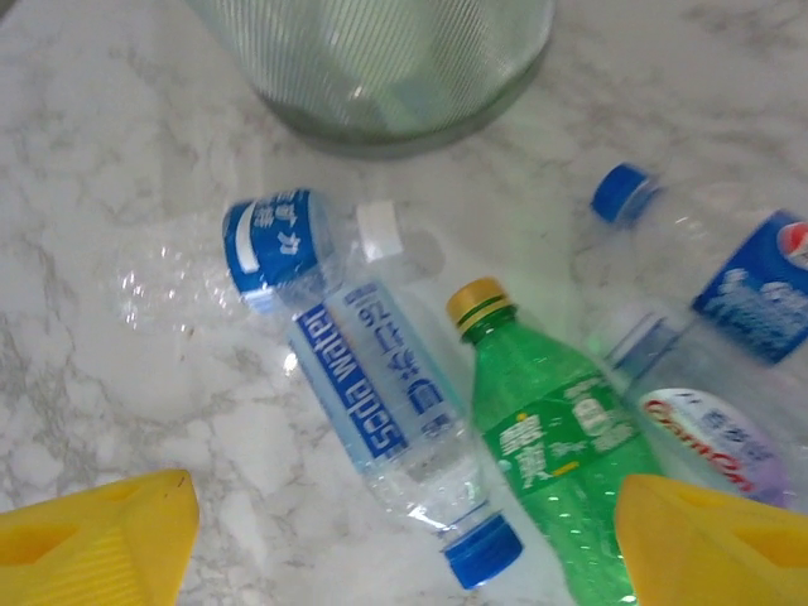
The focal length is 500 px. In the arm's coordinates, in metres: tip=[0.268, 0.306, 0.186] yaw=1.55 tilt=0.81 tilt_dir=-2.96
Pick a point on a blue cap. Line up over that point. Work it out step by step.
Blue cap: at (489, 548)
Going straight down, the gripper lands at: (469, 497)
Offset right in the picture ≈ 0.007 m
Offset up in the picture ≈ -0.020 m
Picture right, in the arm's axes = (cos(yaw), sin(yaw)) = (cos(1.55), sin(1.55)) = (0.021, 1.000)
Picture up, in the arm's axes = (-sin(yaw), cos(yaw)) = (-1.000, 0.021)
Move = offset right × picture right + offset up × picture up = 0.007 × (0.021, 1.000) + (-0.020) × (-1.000, 0.021) = (0.020, 0.007) m
Goal = tip + move = (0.268, 0.306) + (0.020, 0.007) = (0.288, 0.313) m
Distance to move = √(0.020² + 0.007²) = 0.021 m
Lined up to begin with (within 0.02 m)? 0.021 ≥ 0.02, so no
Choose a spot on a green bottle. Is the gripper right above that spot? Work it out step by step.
Green bottle: at (559, 432)
Going straight down, the gripper lands at: (469, 497)
Offset right in the picture ≈ 0.038 m
Offset up in the picture ≈ 0.024 m
Picture right, in the arm's axes = (cos(yaw), sin(yaw)) = (cos(1.55), sin(1.55)) = (0.021, 1.000)
Picture up, in the arm's axes = (-sin(yaw), cos(yaw)) = (-1.000, 0.021)
Move = offset right × picture right + offset up × picture up = 0.038 × (0.021, 1.000) + 0.024 × (-1.000, 0.021) = (-0.023, 0.039) m
Goal = tip + move = (0.268, 0.306) + (-0.023, 0.039) = (0.245, 0.345) m
Distance to move = √((-0.023)² + 0.039²) = 0.045 m
Lined up (within 0.02 m)? 0.045 ≥ 0.02, so no
